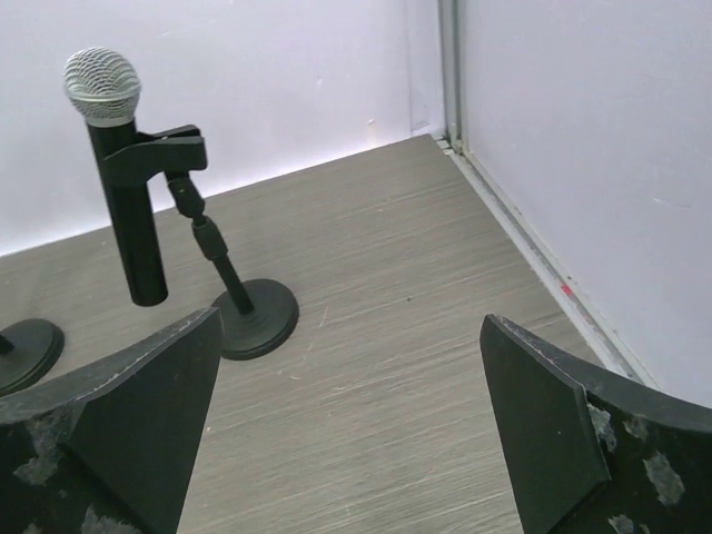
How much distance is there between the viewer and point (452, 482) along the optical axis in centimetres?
38.9

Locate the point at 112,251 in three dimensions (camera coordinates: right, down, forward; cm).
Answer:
(-35.2, -2.2, 69.3)

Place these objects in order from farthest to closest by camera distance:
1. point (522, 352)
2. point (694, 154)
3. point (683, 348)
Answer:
point (683, 348) → point (694, 154) → point (522, 352)

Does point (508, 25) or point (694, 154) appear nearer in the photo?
point (694, 154)

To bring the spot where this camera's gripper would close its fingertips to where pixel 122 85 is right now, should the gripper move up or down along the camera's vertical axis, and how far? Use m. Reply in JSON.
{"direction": "up", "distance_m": 0.147}

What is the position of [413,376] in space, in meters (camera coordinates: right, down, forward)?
(0.055, 0.105, 0.463)

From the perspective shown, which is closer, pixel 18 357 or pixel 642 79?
pixel 642 79

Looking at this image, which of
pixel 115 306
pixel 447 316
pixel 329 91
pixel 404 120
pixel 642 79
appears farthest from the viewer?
pixel 404 120

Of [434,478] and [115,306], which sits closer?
[434,478]

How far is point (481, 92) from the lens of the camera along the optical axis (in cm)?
64.1

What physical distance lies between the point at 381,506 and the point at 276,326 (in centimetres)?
21.5

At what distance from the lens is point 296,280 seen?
58.4 centimetres

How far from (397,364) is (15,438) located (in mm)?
429

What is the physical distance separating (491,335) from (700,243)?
0.936 feet

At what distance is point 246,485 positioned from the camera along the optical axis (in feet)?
1.360

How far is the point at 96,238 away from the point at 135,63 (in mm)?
264

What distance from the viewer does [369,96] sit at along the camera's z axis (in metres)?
0.742

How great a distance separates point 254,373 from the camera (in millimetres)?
497

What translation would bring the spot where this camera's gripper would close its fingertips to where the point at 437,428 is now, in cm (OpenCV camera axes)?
(7.6, 12.5, 27.4)

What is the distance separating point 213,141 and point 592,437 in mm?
740

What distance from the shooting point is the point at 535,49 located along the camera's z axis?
0.478 meters

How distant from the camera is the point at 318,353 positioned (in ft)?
1.646

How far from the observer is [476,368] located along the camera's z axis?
1.504 feet

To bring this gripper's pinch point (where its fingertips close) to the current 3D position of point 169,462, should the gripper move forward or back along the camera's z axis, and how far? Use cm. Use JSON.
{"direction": "back", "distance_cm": 3.5}

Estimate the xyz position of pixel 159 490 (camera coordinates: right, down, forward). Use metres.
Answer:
(-0.045, 0.051, 0.109)

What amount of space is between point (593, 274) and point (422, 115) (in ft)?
1.367

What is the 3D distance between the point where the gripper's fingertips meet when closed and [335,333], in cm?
37.3
